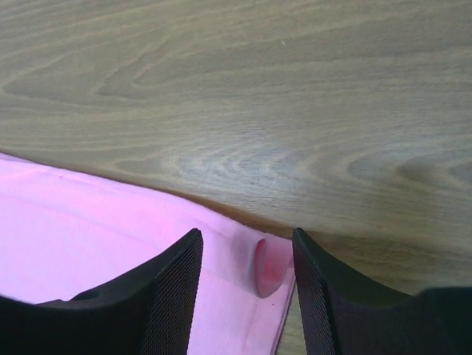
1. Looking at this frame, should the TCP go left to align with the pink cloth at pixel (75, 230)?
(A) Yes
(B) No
(A)
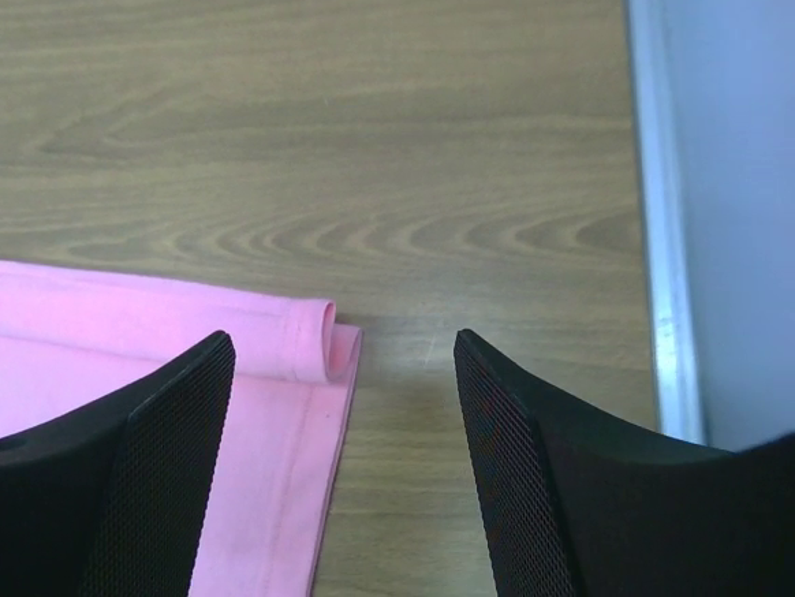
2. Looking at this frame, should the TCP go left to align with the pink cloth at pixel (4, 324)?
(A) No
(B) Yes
(B)
